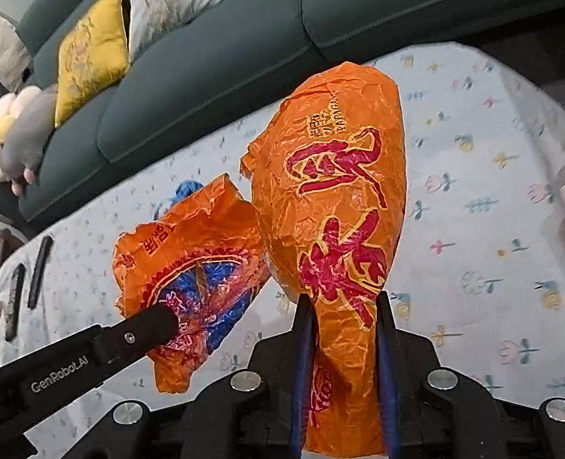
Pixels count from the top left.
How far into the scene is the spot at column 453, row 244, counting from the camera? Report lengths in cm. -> It's about 24.4cm away.
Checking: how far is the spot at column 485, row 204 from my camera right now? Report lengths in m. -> The depth is 0.242m.
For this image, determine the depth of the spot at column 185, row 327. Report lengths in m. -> Around 0.193m.
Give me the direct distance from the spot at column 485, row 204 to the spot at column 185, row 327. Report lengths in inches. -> Approximately 8.2in.
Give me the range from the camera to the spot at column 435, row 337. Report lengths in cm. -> The depth is 22.3cm.
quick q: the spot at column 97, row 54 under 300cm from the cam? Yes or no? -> yes
